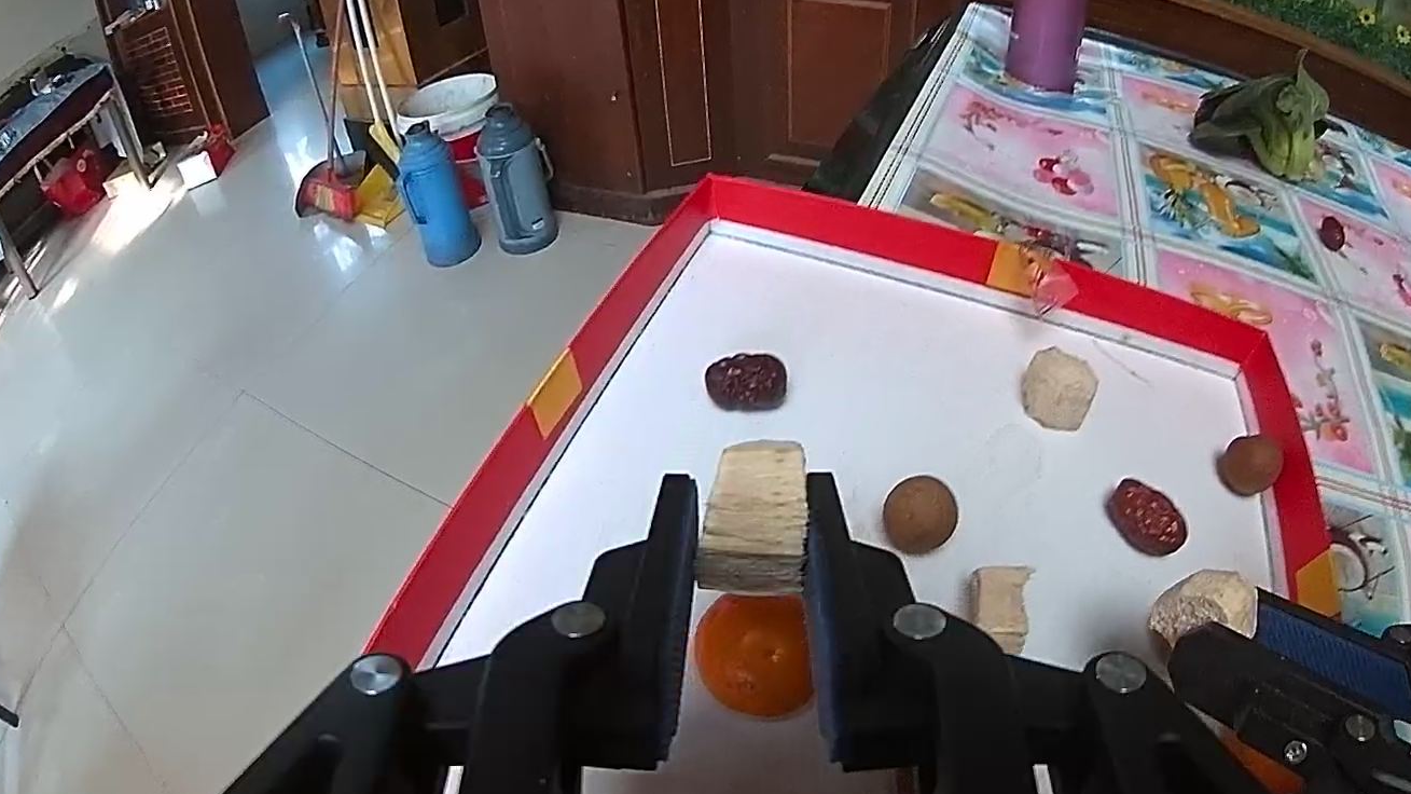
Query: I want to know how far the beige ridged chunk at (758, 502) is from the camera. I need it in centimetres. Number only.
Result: 10.6
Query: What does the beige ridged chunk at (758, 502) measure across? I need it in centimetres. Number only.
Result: 1.7
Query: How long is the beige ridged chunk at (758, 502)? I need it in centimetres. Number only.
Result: 2.7
